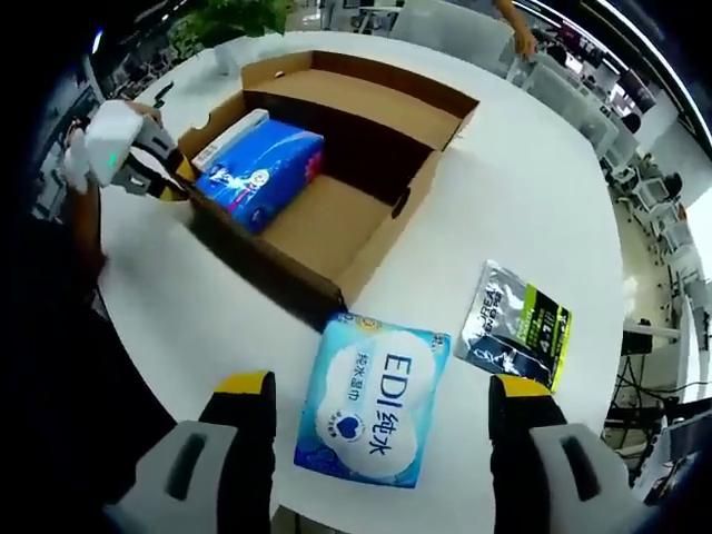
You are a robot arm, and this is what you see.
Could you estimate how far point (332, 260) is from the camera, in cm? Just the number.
23.7

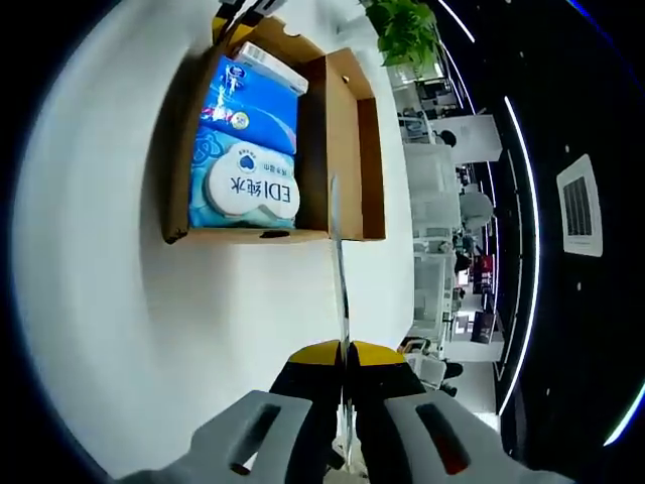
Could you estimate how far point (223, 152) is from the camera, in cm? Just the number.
15.9

